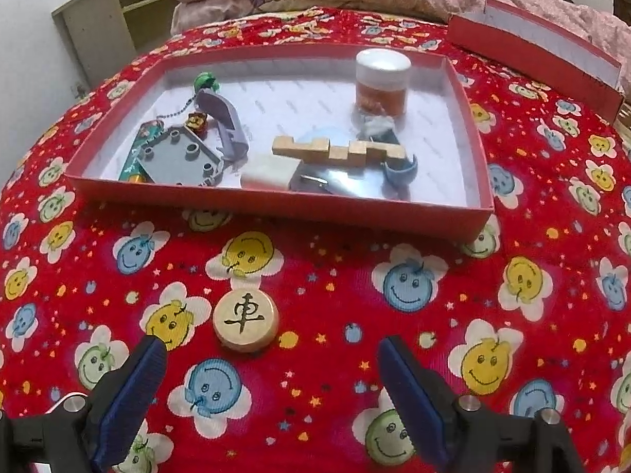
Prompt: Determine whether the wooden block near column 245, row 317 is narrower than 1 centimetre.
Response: No.

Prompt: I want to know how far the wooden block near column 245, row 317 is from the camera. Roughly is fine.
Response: 14 centimetres.

